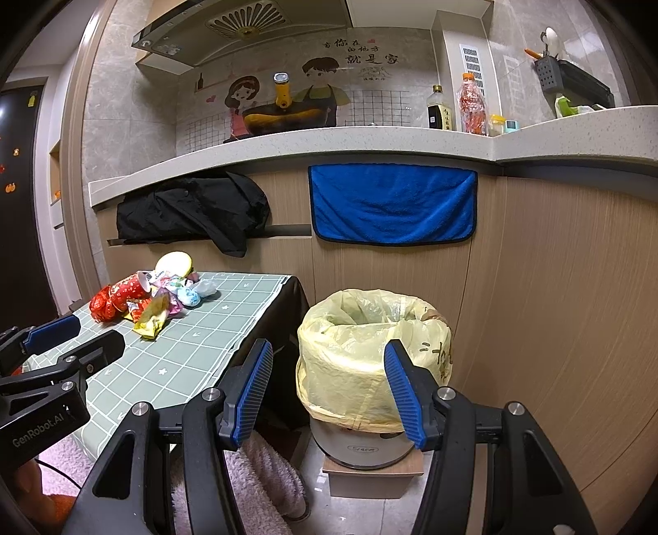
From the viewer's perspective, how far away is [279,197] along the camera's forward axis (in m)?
0.55

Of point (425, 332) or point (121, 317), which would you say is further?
point (121, 317)

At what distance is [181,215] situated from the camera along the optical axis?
0.59 metres

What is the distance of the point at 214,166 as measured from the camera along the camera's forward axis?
522 mm

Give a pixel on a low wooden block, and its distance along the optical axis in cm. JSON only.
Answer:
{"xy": [370, 473], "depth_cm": 38.9}

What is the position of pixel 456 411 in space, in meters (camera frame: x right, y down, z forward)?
(0.041, 0.042, 0.065)

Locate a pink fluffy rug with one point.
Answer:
[267,486]

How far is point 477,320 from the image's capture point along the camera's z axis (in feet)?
1.76

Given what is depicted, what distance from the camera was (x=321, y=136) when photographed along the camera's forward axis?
1.498ft

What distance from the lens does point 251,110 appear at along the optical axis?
635 millimetres

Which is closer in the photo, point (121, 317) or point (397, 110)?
point (121, 317)

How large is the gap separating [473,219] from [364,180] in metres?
0.25

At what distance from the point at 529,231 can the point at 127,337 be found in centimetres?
74.1

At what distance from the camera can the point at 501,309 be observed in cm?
42.7

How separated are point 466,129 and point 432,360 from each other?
0.70 metres

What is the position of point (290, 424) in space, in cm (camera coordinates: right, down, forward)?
(-12.0, 47.9, 73.2)

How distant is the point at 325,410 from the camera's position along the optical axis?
328mm

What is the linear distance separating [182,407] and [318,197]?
49.9cm
